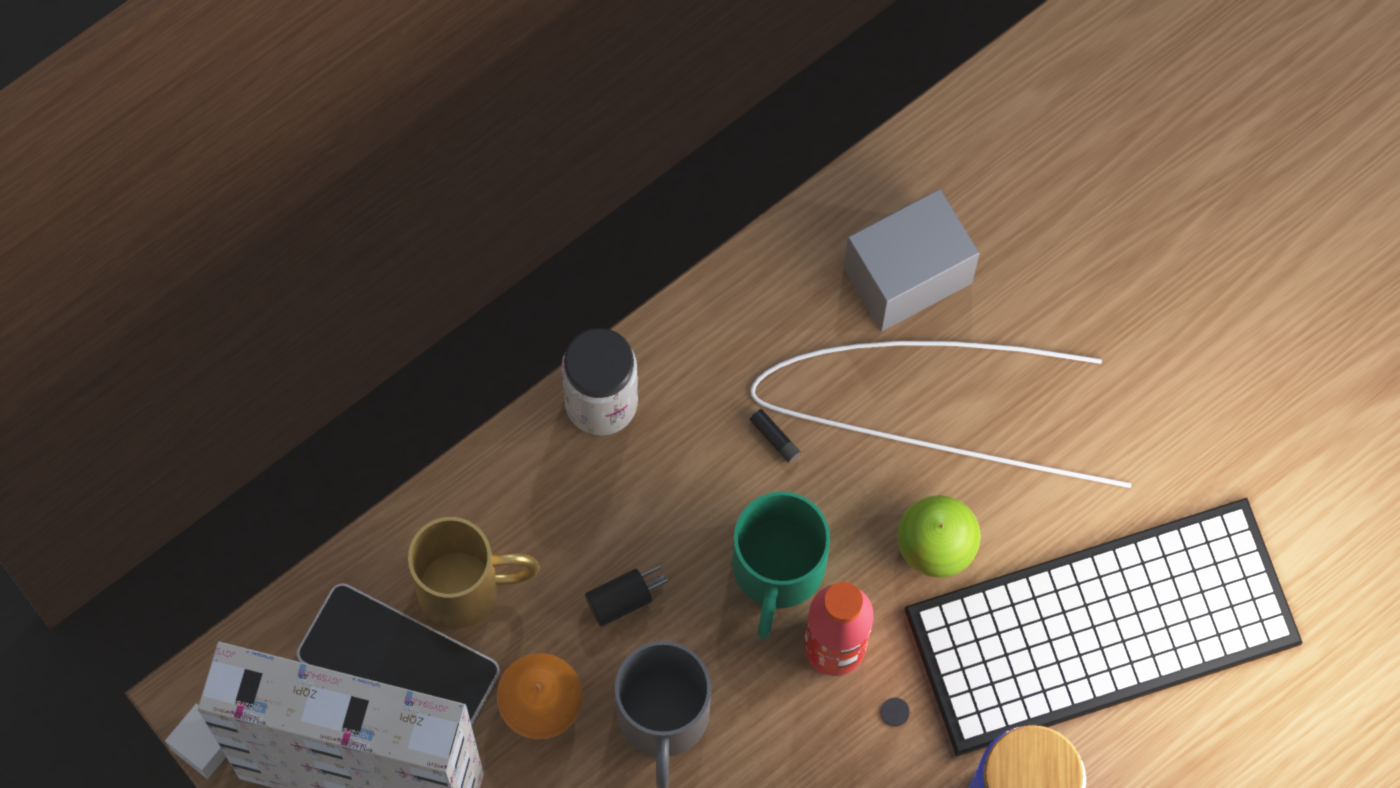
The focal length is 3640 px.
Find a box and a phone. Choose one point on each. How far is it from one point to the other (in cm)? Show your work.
Box: at (910, 259), depth ≈ 300.7 cm
Phone: at (395, 650), depth ≈ 298.2 cm
Gap in the image plane ≈ 53.2 cm
Depth gap = 300.7 - 298.2 = 2.5 cm
Distance = √(gap in the image plane² + depth gap²) = √(53.2² + 2.5²) = 53.3 cm
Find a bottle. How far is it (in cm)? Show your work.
Position in the image: (838, 629)
Edges: (807, 623), (869, 634)
Apparent size = √((869 - 807)² + (634 - 623)²) = 63 px
True size ≈ 4.9 cm
Distance = focal length · true size / apparent size = 3640 · 4.9 / 63 = 283.1 cm
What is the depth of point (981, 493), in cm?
303.3
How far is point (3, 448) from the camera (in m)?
3.405
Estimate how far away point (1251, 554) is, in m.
3.003
